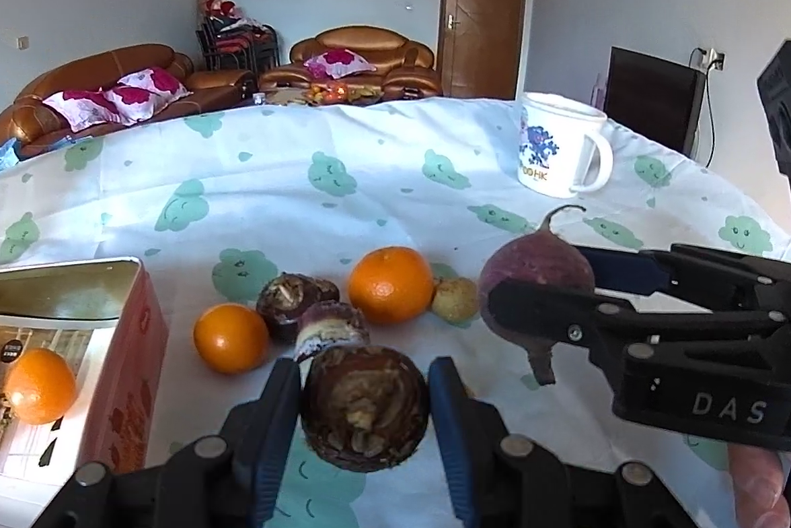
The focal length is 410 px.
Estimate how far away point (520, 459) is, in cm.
7.2
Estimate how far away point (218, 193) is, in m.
0.35
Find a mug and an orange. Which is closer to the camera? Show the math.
Mug: at (560, 130), depth ≈ 35.7 cm
Orange: at (392, 285), depth ≈ 21.5 cm
Depths: 21.5 < 35.7
Closer to the camera: orange
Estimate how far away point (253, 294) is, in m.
0.25
